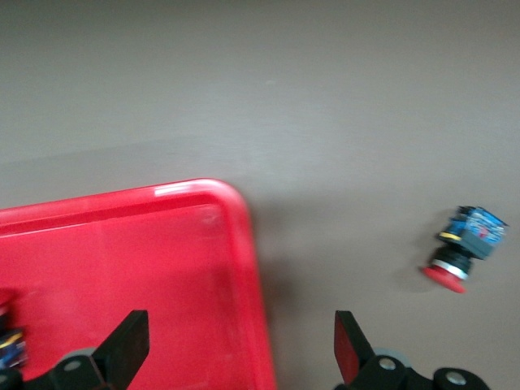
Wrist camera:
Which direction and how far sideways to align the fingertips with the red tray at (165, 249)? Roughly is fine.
Left: 82 millimetres

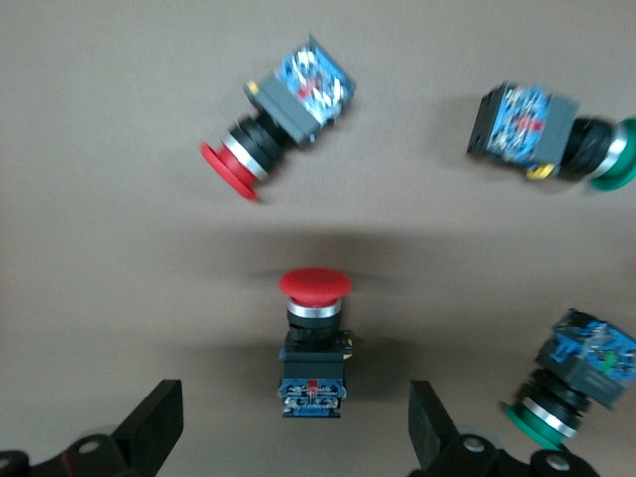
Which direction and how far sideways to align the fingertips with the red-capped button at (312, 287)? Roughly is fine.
Right: 6 millimetres

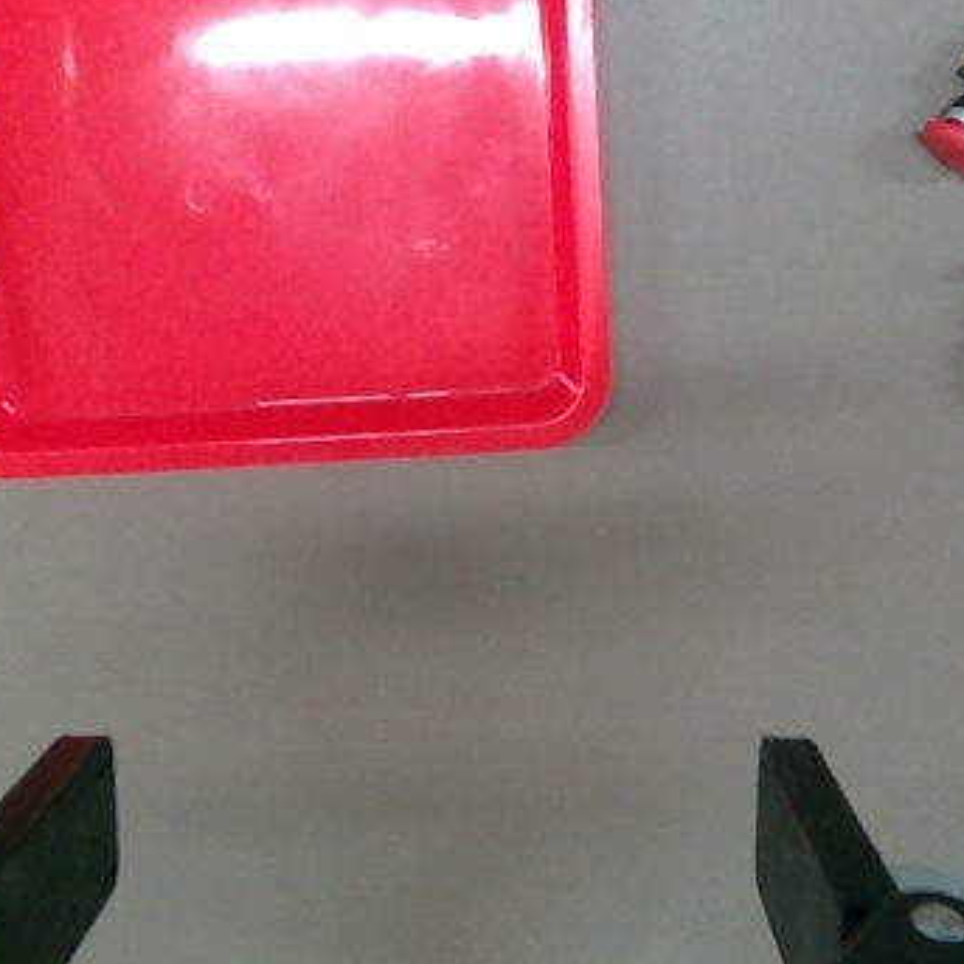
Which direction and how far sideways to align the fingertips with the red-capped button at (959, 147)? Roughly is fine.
Right: 221 millimetres

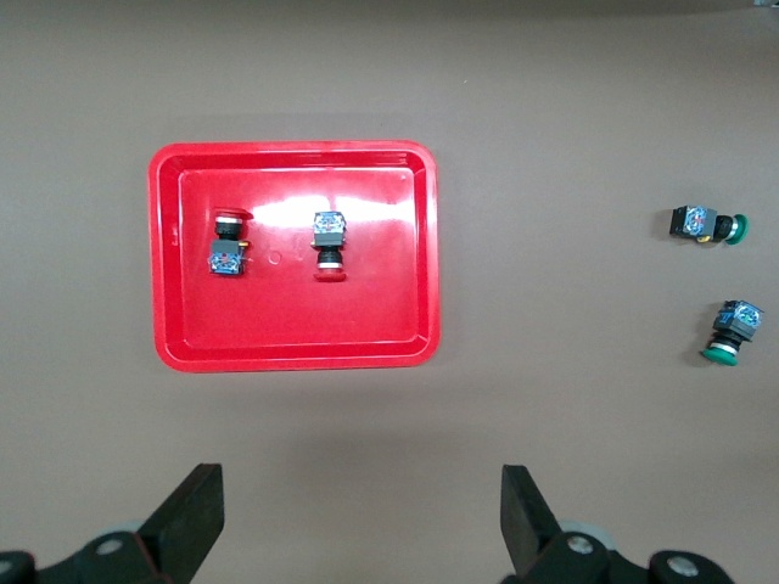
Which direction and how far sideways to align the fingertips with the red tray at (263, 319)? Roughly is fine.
Left: 148 millimetres

